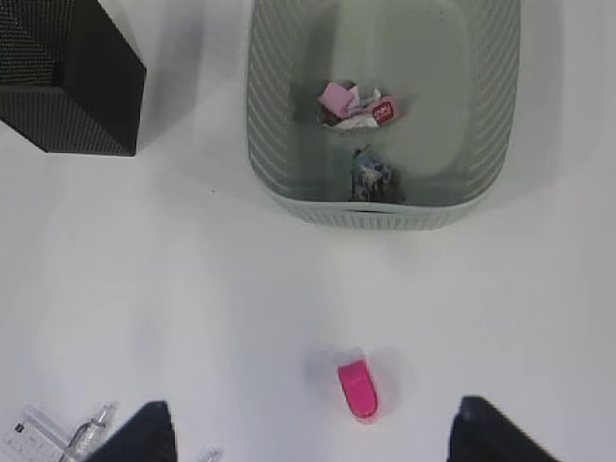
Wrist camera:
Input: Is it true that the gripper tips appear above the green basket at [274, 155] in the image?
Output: No.
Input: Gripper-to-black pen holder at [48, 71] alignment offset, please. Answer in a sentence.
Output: The horizontal and vertical correction to target the black pen holder is 18.5 cm left and 2.1 cm up.
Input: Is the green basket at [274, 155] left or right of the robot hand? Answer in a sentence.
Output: Relative to the gripper, the green basket is on the left.
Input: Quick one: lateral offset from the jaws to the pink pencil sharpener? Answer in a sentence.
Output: In the left-right direction, the pink pencil sharpener is displaced from the claw by 3.6 cm right.
